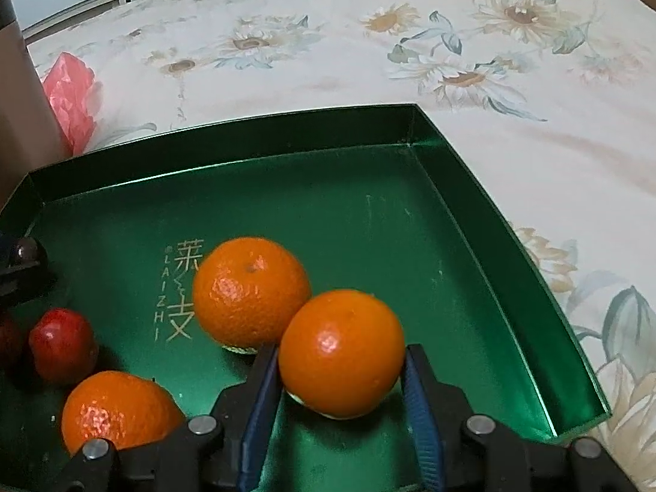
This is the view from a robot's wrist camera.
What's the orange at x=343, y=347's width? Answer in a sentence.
My estimate is 3.6 cm.
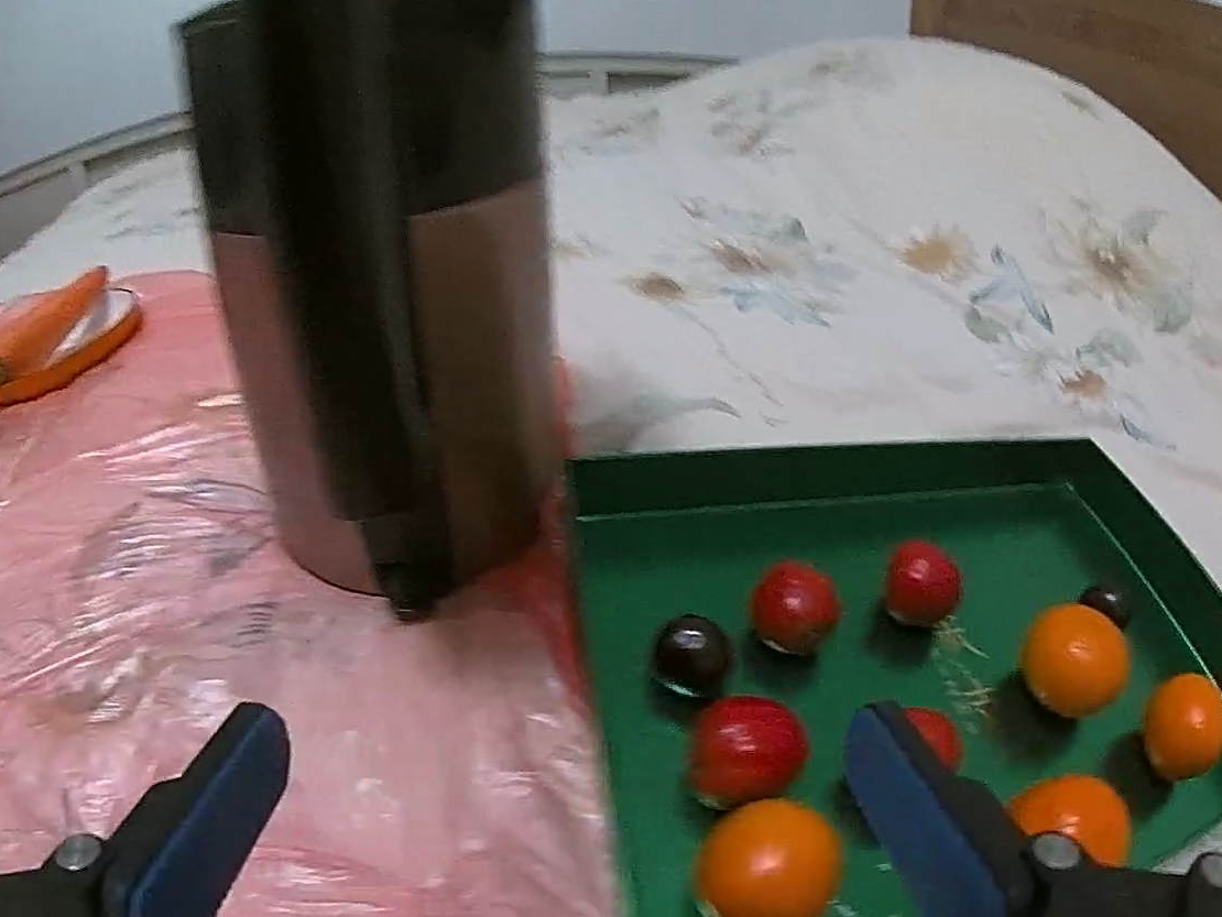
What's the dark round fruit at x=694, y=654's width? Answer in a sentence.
My estimate is 2.6 cm.
